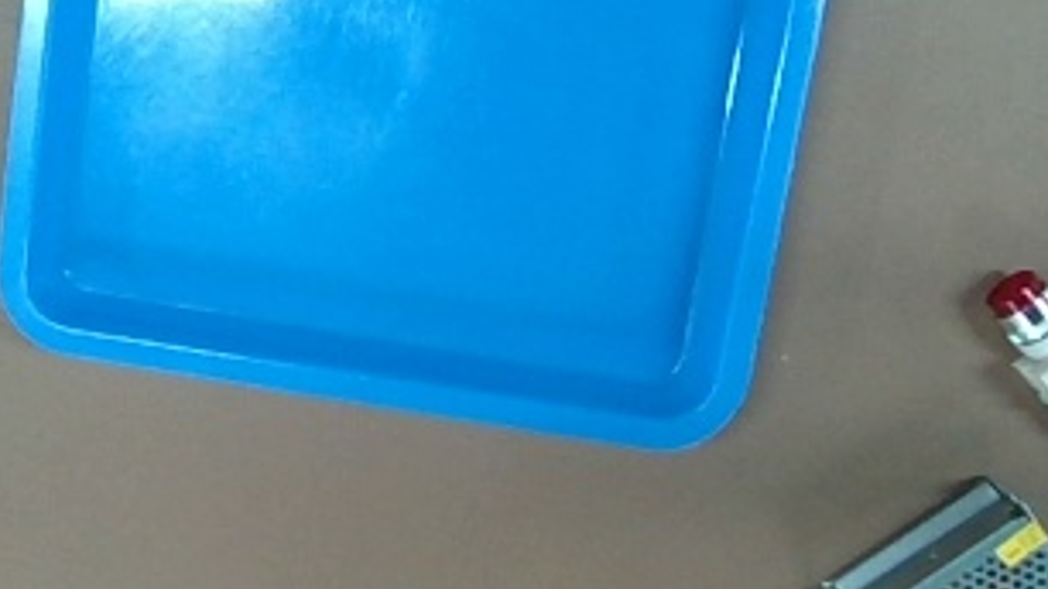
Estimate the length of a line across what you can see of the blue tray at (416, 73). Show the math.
True size ≈ 32.9 cm
Opposite edges: (25, 31), (793, 151)
Size in pixels = √((793 - 25)² + (151 - 31)²) = 777 px
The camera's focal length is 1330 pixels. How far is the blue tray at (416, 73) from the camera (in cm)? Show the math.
Depth = focal length · true size / size in pixels = 1330 · 32.9 / 777 = 56.3 cm
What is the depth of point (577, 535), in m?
0.615
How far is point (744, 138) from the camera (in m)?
0.569
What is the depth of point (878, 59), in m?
0.574
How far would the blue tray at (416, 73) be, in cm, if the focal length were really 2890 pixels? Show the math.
Depth = focal length · true size / size in pixels = 2890 · 32.9 / 777 = 122.4 cm
